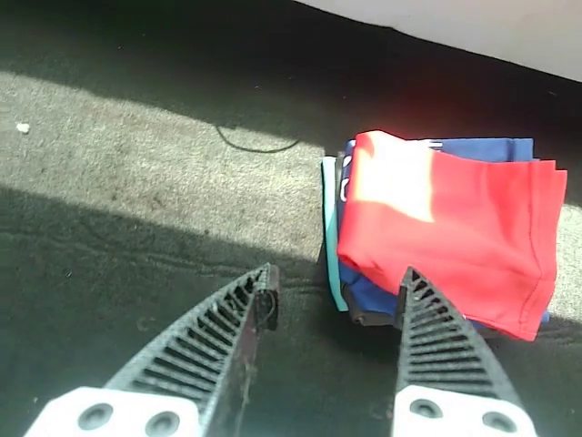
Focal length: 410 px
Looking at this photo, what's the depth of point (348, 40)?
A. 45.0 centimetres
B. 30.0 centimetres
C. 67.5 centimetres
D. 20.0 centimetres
A
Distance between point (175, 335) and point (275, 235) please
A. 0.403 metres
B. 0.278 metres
B
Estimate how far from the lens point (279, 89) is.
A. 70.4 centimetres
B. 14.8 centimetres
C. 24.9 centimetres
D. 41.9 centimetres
D
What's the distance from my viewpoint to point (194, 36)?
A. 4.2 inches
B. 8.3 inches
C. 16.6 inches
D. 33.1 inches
C
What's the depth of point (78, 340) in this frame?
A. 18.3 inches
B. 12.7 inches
B
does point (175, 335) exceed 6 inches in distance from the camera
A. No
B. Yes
A
